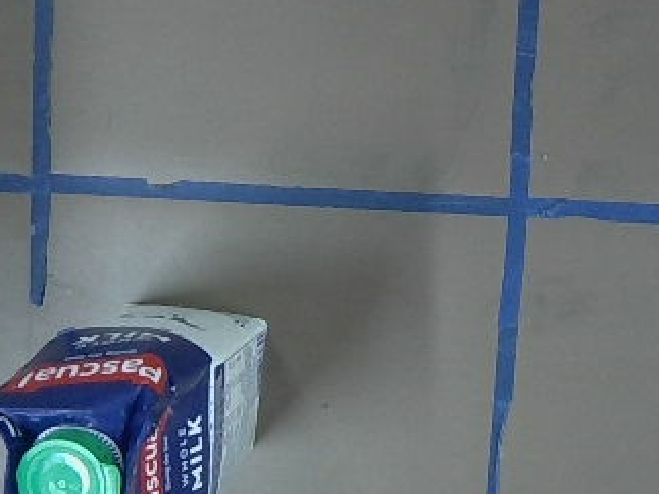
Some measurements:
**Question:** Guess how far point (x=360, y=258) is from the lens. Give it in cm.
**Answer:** Looks like 48.7 centimeters.

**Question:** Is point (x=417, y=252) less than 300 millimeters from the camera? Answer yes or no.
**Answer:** No.

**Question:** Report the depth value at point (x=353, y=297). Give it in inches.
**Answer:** Close to 19.3 inches.

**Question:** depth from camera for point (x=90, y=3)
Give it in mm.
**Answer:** It's 488 millimeters away.

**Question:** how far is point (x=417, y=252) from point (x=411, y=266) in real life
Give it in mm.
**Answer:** That's roughly 8 millimeters.

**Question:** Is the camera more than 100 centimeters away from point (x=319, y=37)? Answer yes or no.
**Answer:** No.

